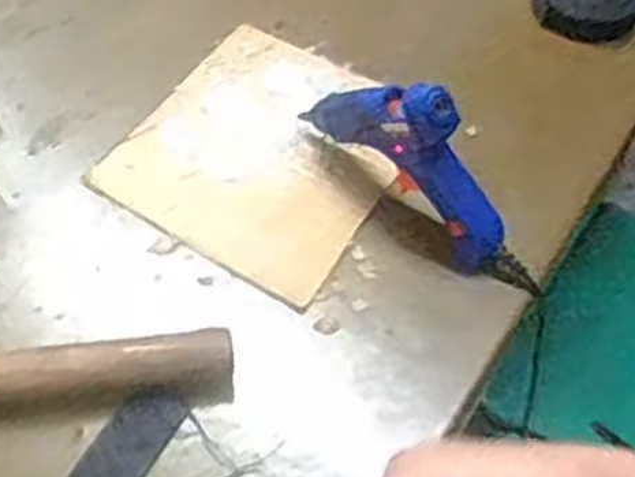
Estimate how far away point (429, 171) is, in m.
0.51
